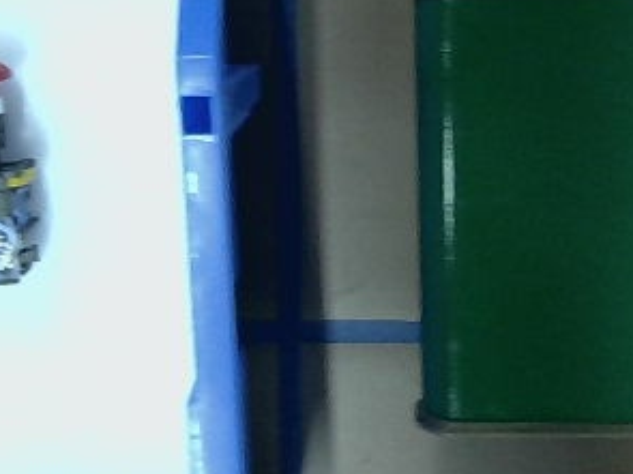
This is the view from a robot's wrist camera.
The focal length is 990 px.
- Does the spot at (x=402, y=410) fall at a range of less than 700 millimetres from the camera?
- Yes.
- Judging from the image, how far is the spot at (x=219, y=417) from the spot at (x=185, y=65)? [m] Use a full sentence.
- The direct distance between the spot at (x=219, y=417) and the spot at (x=185, y=65) works out to 0.114 metres.
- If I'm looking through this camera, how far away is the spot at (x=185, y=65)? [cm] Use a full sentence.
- The distance between the lens and the spot at (x=185, y=65) is 28.9 centimetres.
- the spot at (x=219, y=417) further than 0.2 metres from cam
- Yes.
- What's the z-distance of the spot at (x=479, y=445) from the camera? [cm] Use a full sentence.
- In camera coordinates, the spot at (x=479, y=445) has a depth of 43.4 centimetres.
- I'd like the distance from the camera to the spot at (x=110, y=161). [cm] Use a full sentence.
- The range from the camera to the spot at (x=110, y=161) is 38.7 centimetres.
